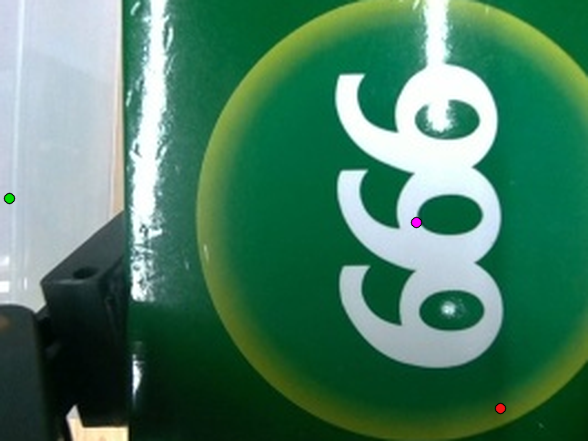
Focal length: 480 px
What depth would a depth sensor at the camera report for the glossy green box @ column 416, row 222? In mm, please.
Maybe 63 millimetres.
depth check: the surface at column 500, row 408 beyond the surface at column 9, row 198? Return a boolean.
False
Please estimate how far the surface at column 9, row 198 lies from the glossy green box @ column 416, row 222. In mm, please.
approx 256 millimetres
